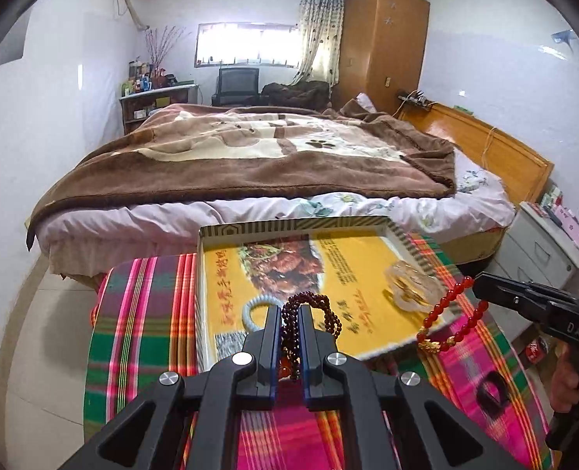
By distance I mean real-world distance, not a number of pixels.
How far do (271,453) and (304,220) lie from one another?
322 mm

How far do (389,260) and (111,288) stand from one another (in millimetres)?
432

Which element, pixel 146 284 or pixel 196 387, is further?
pixel 146 284

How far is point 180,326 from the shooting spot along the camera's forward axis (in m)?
0.244

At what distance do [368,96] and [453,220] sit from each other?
1.579m

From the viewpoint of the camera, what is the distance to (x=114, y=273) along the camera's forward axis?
285 mm

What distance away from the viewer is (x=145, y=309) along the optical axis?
9.90 inches

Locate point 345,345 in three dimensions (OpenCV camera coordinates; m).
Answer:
(0.064, 0.124, 0.243)

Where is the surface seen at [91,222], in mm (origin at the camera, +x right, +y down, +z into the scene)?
(-463, -38, 416)

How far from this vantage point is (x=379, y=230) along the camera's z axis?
42.6 cm

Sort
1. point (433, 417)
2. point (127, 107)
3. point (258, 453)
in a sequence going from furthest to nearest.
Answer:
point (127, 107), point (258, 453), point (433, 417)

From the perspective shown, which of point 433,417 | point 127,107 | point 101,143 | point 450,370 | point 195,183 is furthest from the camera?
point 127,107

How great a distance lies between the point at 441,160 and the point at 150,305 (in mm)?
1312

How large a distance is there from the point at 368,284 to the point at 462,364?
0.607 ft

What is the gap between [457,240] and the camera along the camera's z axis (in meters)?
0.727

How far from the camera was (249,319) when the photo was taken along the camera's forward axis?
25.3 centimetres

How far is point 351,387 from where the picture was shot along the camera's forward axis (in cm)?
6.1

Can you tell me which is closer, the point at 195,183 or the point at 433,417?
the point at 433,417

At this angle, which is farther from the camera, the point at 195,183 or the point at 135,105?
the point at 135,105

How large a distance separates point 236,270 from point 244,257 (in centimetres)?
2.8

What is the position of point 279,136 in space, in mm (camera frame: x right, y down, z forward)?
(-46, -473, 1073)

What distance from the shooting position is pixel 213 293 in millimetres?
284

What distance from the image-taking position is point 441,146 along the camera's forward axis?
43.15 inches
